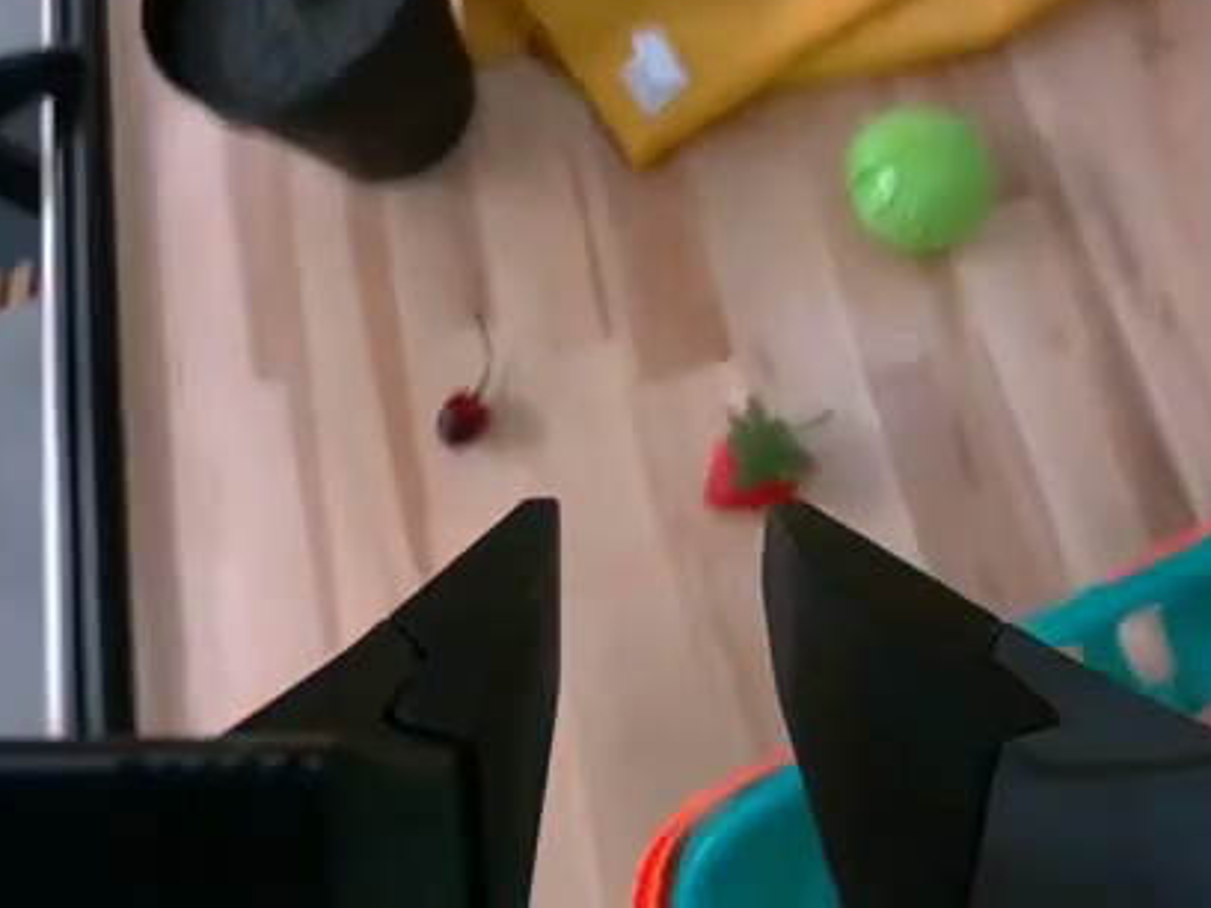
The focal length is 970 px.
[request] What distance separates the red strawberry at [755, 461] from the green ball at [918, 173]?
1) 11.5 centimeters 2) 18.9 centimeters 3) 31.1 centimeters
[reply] 1)
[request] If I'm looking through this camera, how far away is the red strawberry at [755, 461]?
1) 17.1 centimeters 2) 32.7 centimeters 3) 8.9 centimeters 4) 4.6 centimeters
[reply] 2)
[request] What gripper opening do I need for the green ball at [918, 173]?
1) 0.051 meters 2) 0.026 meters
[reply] 1)
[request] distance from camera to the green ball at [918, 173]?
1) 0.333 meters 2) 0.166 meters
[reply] 1)
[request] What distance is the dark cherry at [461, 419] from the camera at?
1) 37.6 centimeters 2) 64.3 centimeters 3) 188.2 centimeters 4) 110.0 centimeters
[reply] 1)
